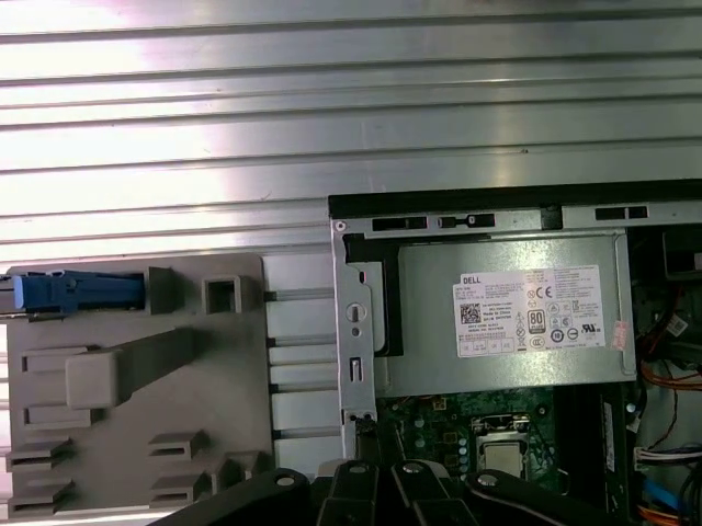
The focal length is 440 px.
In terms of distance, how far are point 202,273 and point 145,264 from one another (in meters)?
0.050

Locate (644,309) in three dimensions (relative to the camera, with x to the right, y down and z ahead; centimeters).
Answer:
(23.7, 3.3, 34.8)

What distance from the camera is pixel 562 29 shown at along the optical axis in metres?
0.392

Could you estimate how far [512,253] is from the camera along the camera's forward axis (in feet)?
0.727

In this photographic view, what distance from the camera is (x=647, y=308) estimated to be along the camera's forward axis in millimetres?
347

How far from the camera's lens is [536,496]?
0.094 m

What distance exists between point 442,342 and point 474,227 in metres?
0.060

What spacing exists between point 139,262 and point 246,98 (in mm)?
171

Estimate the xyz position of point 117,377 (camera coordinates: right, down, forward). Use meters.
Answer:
(-0.125, 0.059, 0.231)

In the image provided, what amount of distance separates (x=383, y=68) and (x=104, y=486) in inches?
17.06

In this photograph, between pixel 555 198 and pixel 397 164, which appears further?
pixel 397 164

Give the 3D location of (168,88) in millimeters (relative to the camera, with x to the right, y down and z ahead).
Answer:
(-162, -160, 381)

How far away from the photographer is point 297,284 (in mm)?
377

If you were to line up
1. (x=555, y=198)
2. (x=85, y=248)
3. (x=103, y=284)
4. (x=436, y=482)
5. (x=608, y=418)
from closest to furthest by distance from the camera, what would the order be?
(x=436, y=482)
(x=555, y=198)
(x=103, y=284)
(x=608, y=418)
(x=85, y=248)

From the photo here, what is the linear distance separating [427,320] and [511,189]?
3.06 inches

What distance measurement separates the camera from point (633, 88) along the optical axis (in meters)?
0.391

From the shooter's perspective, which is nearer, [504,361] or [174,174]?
[504,361]

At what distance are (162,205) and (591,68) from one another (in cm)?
40.5

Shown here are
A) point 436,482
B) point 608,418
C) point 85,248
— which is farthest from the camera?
point 85,248

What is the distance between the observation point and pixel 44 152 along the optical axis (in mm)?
377

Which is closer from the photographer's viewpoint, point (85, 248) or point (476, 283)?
point (476, 283)

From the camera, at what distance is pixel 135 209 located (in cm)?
37.7

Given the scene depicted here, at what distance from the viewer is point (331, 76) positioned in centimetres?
38.5
